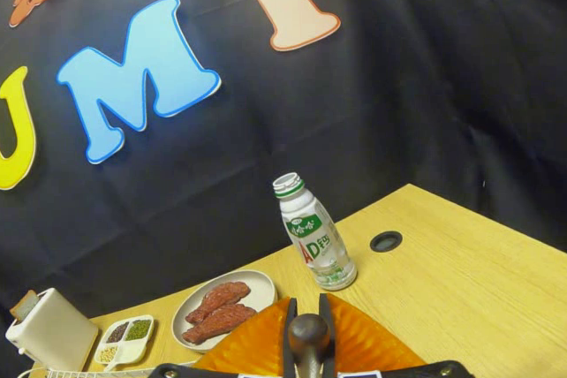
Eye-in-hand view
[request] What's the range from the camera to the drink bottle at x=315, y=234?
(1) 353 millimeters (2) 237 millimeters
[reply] 1
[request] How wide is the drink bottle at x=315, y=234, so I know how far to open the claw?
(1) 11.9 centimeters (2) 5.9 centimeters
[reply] 2
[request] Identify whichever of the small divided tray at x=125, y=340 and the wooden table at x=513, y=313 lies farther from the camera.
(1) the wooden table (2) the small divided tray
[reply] 2
